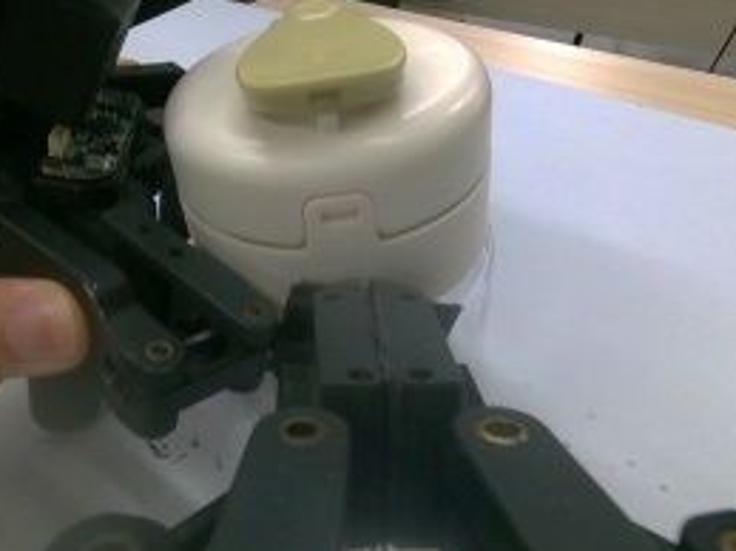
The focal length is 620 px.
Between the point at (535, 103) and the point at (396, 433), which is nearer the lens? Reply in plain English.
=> The point at (396, 433) is in front.
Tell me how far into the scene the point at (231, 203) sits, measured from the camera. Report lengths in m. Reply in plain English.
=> Close to 0.127 m.
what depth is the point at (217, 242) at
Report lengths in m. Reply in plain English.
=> About 0.136 m.
